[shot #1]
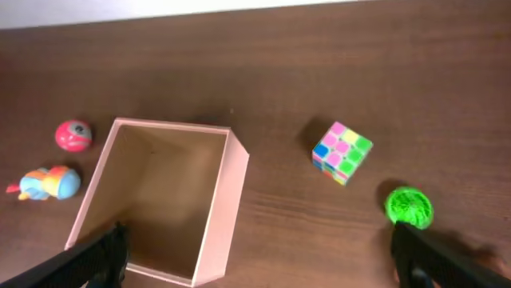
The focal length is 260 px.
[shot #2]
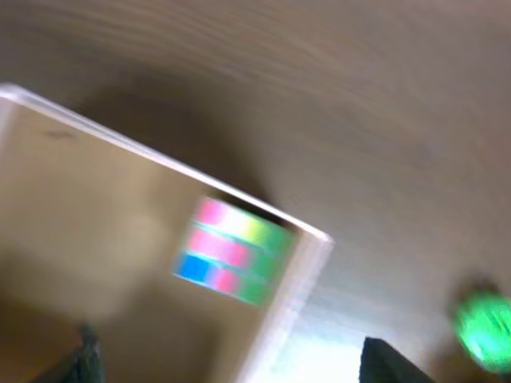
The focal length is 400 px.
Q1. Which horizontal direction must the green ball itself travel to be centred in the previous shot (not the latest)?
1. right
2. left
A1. 2.

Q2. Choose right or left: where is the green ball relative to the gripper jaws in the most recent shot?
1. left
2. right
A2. 2.

